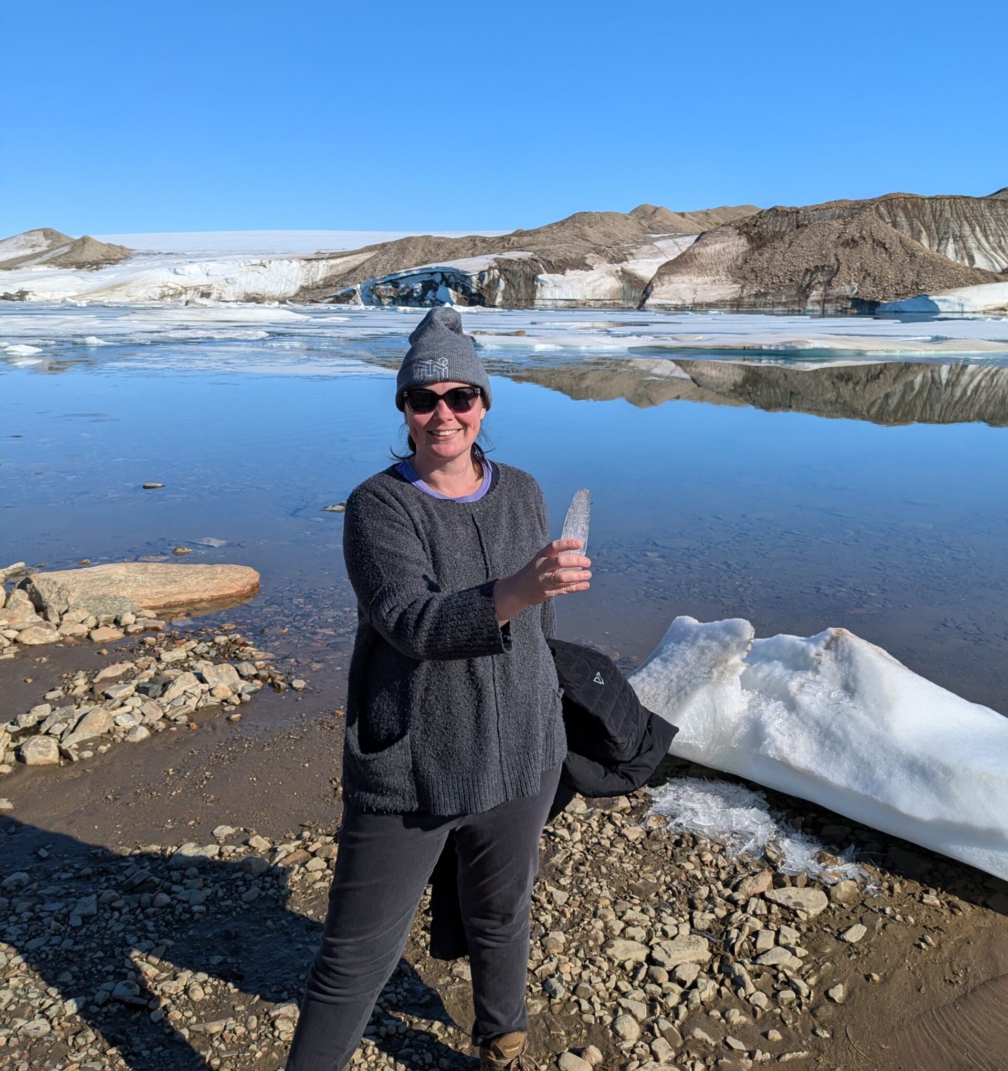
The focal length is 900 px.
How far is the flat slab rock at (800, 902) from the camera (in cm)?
257.2
